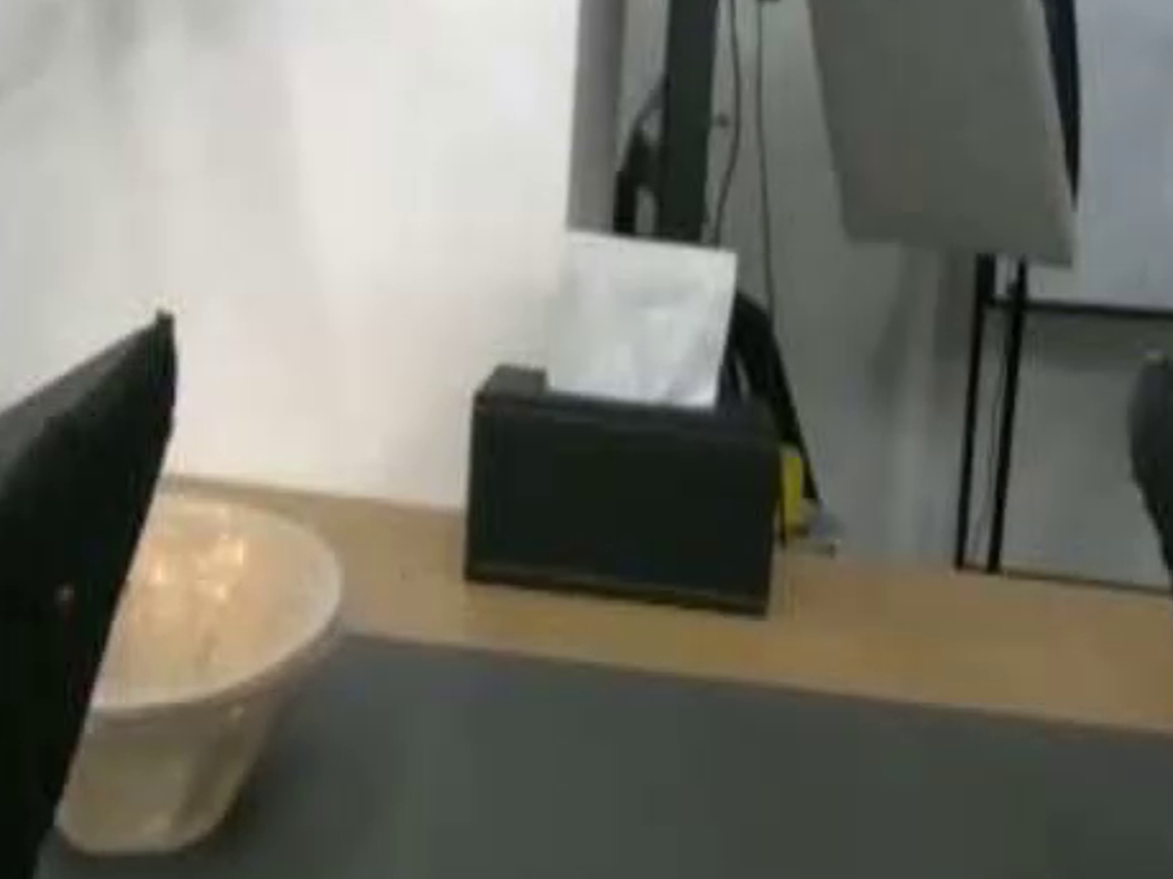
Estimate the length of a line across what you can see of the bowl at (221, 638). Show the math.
Actual size ≈ 16.3 cm
Opposite edges: (151, 851), (264, 512)
Apparent size = √((264 − 151)² + (851 − 512)²) = 357 px
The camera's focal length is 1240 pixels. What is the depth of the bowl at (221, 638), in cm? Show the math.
Depth = focal length × actual size ÷ apparent size = 1240 × 16.3 ÷ 357 = 56.6 cm
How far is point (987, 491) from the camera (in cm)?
298.7
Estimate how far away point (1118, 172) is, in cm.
279.4
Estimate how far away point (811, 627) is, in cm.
77.8
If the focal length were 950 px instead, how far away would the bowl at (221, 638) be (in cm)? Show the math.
Depth = focal length × actual size ÷ apparent size = 950 × 16.3 ÷ 357 = 43.4 cm
